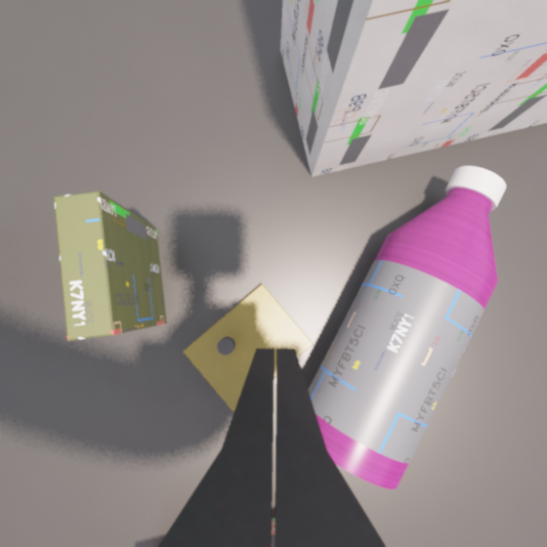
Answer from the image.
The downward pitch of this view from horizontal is 86°.
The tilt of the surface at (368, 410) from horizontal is 14°.
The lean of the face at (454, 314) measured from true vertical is 73°.
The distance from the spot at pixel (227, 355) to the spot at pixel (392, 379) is 10 cm.
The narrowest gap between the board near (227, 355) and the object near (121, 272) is 2 cm.
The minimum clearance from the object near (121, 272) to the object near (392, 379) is 10 cm.
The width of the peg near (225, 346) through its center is 1 cm.
